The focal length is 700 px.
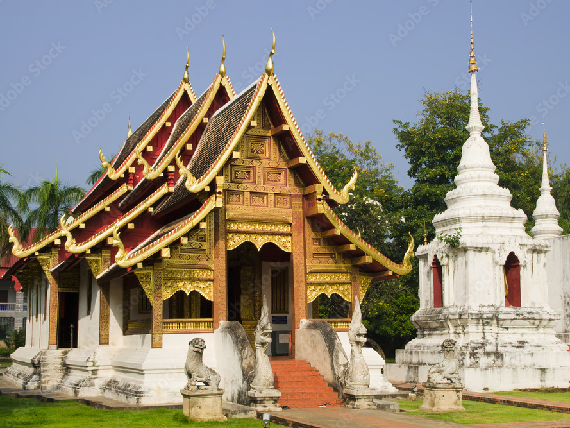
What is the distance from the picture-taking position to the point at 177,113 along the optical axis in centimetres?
1989

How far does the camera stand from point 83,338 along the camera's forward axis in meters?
16.7

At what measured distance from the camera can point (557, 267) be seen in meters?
22.3

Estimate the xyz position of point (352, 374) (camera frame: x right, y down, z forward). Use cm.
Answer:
(118, 278, 1221)

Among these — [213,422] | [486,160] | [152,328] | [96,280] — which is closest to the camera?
[213,422]

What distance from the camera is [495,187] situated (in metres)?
18.8

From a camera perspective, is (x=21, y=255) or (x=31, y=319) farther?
(x=31, y=319)

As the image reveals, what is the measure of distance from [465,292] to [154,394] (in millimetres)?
8687

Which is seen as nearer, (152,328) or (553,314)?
(152,328)

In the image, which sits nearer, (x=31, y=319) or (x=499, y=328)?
(x=499, y=328)

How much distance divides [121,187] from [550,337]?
11418 mm

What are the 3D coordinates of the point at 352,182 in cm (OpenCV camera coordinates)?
(134, -63, 1403)

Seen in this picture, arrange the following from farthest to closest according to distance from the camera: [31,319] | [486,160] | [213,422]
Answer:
[31,319]
[486,160]
[213,422]

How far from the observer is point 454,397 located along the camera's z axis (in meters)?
12.2

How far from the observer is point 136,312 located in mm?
15118

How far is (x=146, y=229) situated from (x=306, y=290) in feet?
13.1

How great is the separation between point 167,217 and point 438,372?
6690 millimetres

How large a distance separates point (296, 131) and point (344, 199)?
166 cm

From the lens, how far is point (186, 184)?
12944 mm

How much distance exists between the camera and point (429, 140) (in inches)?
1343

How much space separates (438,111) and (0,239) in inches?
831

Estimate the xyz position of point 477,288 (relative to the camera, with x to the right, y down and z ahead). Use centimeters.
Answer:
(480, 185, 1753)

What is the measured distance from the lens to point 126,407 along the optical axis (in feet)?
39.7
